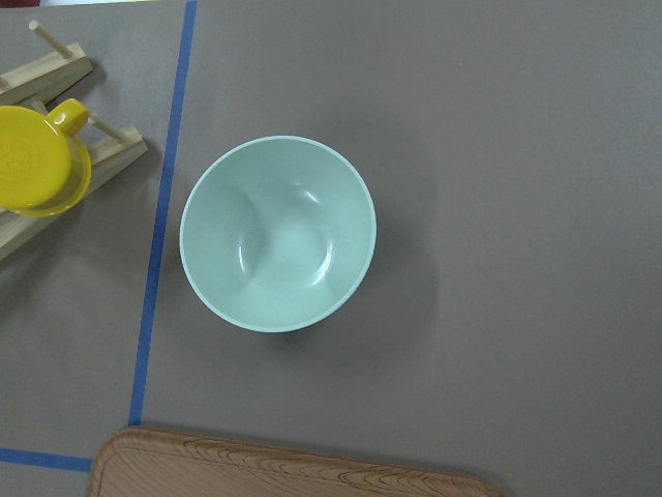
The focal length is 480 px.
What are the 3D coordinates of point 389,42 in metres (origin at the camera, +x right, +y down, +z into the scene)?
(0.048, -0.173, 0.399)

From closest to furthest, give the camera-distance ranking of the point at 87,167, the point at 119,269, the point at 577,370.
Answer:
the point at 577,370 < the point at 87,167 < the point at 119,269

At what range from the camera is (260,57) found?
1.354 feet

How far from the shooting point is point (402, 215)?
0.369 m

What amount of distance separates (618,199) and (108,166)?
393 millimetres

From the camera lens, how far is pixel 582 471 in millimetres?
318

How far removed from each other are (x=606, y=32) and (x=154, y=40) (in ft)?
1.243

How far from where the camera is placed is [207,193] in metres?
0.341

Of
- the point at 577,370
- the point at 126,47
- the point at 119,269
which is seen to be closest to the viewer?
the point at 577,370

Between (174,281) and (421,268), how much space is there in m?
0.194

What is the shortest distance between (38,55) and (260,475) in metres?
0.420

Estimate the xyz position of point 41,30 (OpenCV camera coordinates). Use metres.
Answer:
(-0.233, -0.177, 0.384)

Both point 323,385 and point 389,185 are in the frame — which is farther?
point 389,185

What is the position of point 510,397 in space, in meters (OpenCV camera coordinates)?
(0.124, 0.101, 0.334)

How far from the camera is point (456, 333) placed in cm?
34.7

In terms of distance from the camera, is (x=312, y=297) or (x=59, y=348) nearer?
(x=312, y=297)

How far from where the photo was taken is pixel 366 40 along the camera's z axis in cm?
40.2

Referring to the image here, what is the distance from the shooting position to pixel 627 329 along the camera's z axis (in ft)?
1.089

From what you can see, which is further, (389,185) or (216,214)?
(389,185)

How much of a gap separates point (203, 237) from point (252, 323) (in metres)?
0.074

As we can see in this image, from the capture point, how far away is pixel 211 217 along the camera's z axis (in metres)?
0.348

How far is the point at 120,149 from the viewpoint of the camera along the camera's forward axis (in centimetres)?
38.8

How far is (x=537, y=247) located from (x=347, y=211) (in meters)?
0.141
